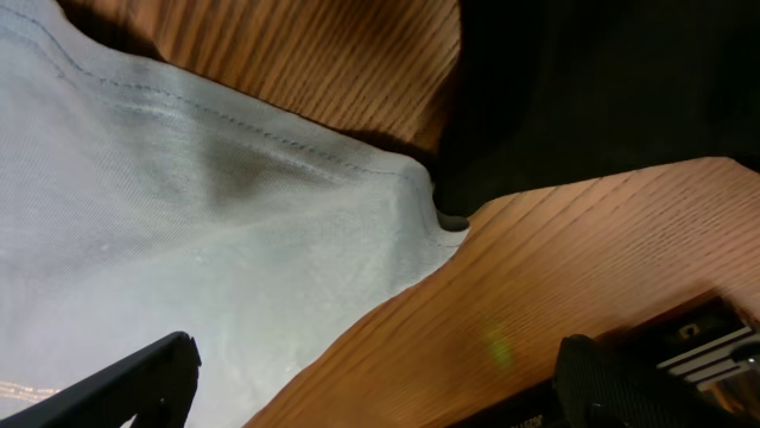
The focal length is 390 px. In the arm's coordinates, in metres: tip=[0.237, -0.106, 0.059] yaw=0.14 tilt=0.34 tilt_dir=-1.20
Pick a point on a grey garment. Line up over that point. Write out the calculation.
Grey garment: at (209, 220)
Going straight down, the gripper lands at: (363, 183)
Gap right in the image ≈ -0.061 m
Gap up in the image ≈ -0.016 m
Image right, in the arm's axes = (cos(yaw), sin(yaw)) = (cos(0.14), sin(0.14)) = (0.990, 0.140)
Image up, in the arm's axes = (-sin(yaw), cos(yaw)) = (-0.140, 0.990)
Move = gap right × image right + gap up × image up = -0.061 × (0.990, 0.140) + (-0.016) × (-0.140, 0.990) = (-0.058, -0.024) m
Target = tip + move = (0.237, -0.106) + (-0.058, -0.024) = (0.179, -0.130) m
Length of the move = √((-0.058)² + (-0.024)²) = 0.063 m
Lined up before the move (within 0.02 m)? 0.063 ≥ 0.02, so no
